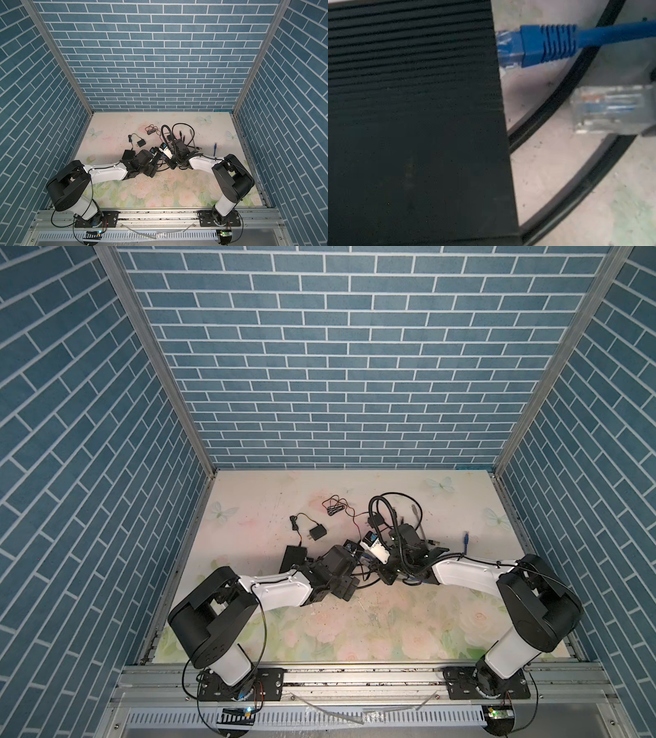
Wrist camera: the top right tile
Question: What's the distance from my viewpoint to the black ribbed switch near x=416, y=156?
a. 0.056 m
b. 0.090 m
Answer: b

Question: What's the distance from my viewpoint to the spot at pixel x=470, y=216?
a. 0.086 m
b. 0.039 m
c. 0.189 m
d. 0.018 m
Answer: a

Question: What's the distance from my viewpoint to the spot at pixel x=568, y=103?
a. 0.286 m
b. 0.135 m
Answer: b

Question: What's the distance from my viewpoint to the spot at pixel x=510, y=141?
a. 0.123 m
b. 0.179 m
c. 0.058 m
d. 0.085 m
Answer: a

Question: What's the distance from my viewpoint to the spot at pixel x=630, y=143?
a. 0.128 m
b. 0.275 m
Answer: a

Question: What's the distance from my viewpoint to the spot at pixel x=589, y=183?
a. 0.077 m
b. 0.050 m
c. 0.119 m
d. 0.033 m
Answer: c

